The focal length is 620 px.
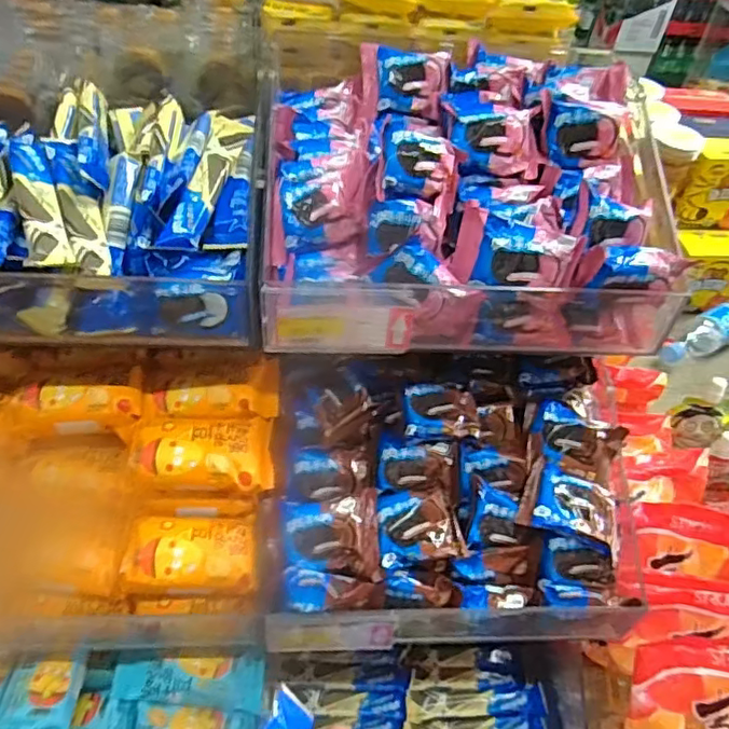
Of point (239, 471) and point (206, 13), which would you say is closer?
point (239, 471)

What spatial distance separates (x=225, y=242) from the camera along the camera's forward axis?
44.4 centimetres

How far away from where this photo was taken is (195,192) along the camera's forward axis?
0.436 metres

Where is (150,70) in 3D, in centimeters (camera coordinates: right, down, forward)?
(-20.1, -27.6, 58.1)

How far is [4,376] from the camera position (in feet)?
1.777

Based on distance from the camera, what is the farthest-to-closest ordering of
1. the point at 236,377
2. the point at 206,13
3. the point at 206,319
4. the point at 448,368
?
the point at 206,13 > the point at 448,368 > the point at 236,377 > the point at 206,319

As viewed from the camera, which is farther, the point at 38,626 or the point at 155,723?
the point at 155,723

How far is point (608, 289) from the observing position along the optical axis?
0.424 meters

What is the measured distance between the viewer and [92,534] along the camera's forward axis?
44.7 cm

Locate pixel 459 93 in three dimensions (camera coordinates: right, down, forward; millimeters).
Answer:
(77, -217, 496)

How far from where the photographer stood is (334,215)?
45.8 centimetres

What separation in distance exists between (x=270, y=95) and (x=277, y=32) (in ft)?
0.466

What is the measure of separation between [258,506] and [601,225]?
0.325 m

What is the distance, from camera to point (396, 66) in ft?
1.705

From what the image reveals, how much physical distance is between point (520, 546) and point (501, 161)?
0.992 ft

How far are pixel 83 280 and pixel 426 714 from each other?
21.28 inches

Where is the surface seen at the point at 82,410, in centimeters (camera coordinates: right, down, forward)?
(-21.9, 3.6, 48.1)

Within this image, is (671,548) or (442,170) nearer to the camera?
(442,170)

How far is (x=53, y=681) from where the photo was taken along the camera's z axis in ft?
1.632

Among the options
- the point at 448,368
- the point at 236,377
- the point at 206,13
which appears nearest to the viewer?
the point at 236,377

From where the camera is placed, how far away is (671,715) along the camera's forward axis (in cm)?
48.7

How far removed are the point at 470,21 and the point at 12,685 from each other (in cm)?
69.8

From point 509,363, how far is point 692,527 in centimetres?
22.5
